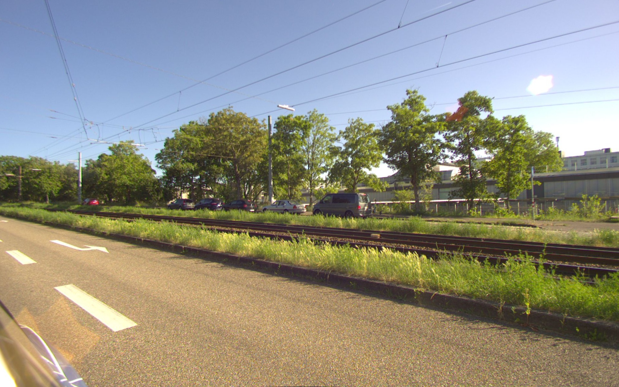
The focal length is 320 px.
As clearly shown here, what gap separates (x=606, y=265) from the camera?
6.53m

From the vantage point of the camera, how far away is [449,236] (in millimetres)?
11504

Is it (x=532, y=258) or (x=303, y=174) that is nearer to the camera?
(x=532, y=258)

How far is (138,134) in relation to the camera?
25.7 meters

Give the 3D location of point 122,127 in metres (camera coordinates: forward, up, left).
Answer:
(26.72, 5.20, 15.18)

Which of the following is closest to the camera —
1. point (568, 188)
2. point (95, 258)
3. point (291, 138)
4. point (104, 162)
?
point (95, 258)

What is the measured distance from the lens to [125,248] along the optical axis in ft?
31.7

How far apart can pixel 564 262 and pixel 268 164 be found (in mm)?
37780

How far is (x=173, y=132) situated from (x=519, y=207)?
49829mm

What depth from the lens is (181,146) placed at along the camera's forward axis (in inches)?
1859

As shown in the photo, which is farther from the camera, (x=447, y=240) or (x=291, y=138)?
(x=291, y=138)

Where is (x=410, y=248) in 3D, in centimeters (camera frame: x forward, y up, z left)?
(924, -155, -305)

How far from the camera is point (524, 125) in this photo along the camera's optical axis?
23.2 m

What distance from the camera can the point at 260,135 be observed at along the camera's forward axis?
39452 mm

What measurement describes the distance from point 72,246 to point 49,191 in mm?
87177

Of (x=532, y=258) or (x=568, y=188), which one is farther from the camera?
(x=568, y=188)

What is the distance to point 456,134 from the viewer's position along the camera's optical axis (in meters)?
25.3

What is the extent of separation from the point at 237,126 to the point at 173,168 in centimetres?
1591

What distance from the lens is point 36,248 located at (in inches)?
394

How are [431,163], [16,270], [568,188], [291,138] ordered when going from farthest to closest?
[568,188] → [291,138] → [431,163] → [16,270]

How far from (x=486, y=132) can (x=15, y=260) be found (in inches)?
1120

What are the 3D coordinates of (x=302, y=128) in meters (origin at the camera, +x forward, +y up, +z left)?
(37.56, 7.22, 0.20)

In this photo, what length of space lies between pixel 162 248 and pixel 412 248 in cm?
719
